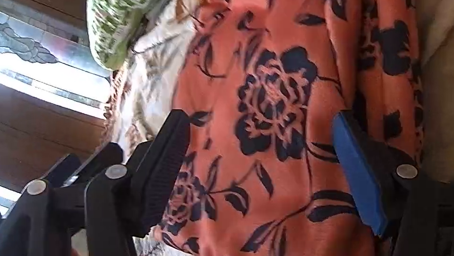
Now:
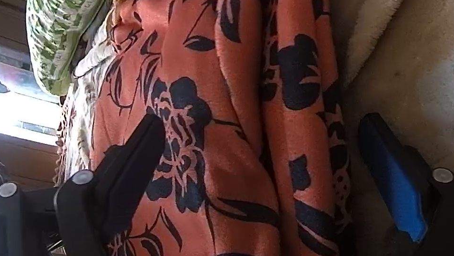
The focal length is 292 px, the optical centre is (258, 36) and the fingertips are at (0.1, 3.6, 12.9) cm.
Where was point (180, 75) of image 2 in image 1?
[293, 45]
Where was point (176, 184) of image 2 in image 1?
[275, 139]
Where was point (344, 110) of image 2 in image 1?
[423, 81]
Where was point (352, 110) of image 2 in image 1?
[427, 83]
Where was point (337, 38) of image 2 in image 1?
[419, 27]
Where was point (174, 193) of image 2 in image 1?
[274, 145]
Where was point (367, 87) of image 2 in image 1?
[438, 66]
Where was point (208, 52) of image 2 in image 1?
[319, 28]
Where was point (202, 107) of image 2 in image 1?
[312, 72]
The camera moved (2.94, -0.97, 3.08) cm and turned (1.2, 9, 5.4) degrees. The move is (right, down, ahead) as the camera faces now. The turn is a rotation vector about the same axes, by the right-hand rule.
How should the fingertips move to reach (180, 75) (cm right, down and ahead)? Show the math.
In image 1: (293, 45)
Lens distortion: small
Corrected for the turn = (293, 45) rotated by (-1.2, -9, -5.4) degrees = (248, 50)
Parallax in x = 248 - 180 = 68 px
Pixels from centre = 248 - 258 = -10 px
Depth = (focal length × move right - pixels from centre × move ahead) / parallax = (292 × 2.94 - (-10) × 3.08) / 68 = (858.48 - (-30.8)) / 68 = 889.28 / 68 = 13.1 cm
Right of the camera = (x - centre x) × depth / focal length = (180 - 258) × 13.1 / 292 = -3.5 cm
Down from the camera = (y - centre y) × depth / focal length = (75 - 36) × 13.1 / 292 = 1.7 cm
Offset = (right, down, depth) - fingertips = (-3.5, 1.7, 13.1) - (0.1, 3.6, 12.9) = (-3.6, -1.9, 0.2) cm
If I closed now, would that point be between the fingertips? maybe
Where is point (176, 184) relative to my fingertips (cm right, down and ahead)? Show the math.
In image 1: (275, 139)
Lens distortion: too large to triangulate
Estimated depth ≈ 12.0 cm
Right of the camera ≈ -3.9 cm
Down from the camera ≈ 7.0 cm
Offset = (right, down, depth) - fingertips = (-3.9, 7.0, 12.0) - (0.1, 3.6, 12.9) = (-4.0, 3.4, -0.9) cm
If I closed now, would that point be between the fingertips? no
